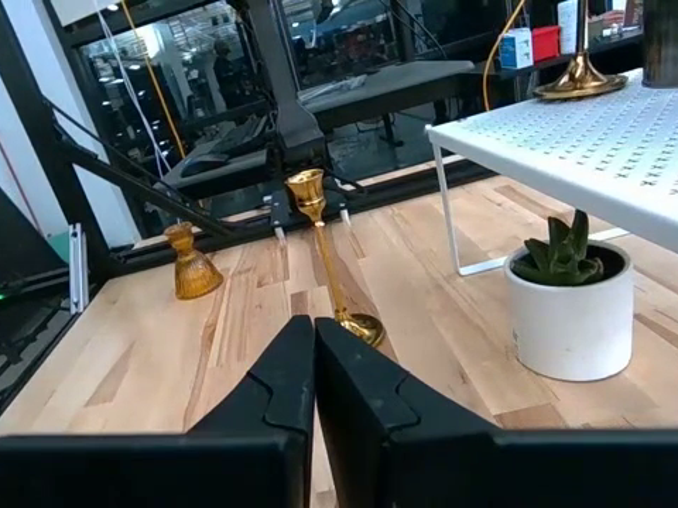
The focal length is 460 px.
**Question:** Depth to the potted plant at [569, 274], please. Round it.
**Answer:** That's 11 inches.

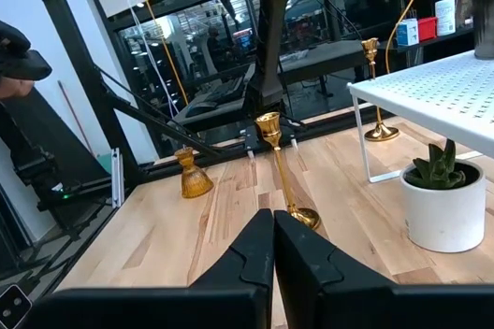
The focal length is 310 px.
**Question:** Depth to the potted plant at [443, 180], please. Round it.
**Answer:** That's 11 inches.

